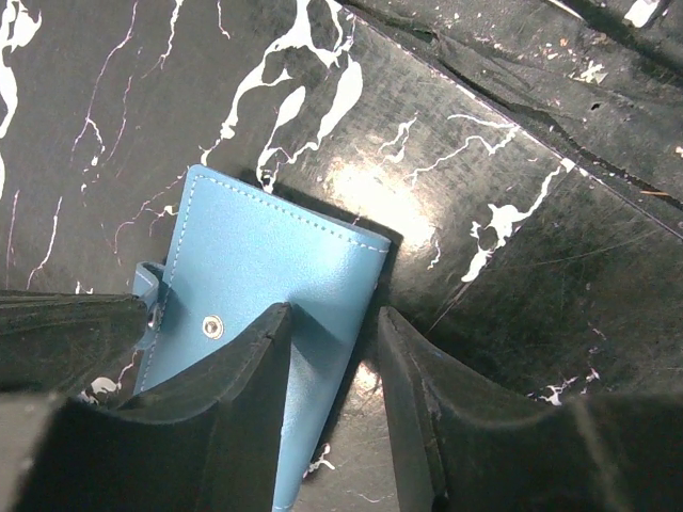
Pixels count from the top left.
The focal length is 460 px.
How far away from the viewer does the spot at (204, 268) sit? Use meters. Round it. approximately 0.16 meters
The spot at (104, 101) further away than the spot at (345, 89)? yes
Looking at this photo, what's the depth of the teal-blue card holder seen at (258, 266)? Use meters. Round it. approximately 0.15 meters
